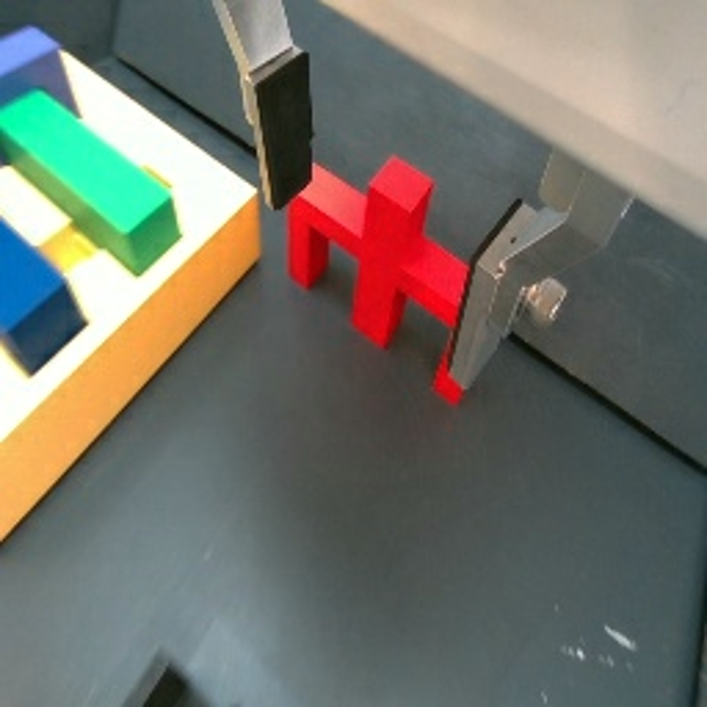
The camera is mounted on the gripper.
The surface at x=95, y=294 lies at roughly 10.3 in from the camera.
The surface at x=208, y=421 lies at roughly 11.4 in from the camera.
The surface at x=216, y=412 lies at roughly 11.5 in from the camera.
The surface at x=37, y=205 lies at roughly 11.4 in from the camera.
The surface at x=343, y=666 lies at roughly 9.1 in from the camera.
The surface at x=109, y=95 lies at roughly 13.9 in from the camera.
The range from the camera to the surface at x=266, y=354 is 12.5 in.
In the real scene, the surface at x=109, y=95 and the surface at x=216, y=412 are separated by 9.0 in, point to point.
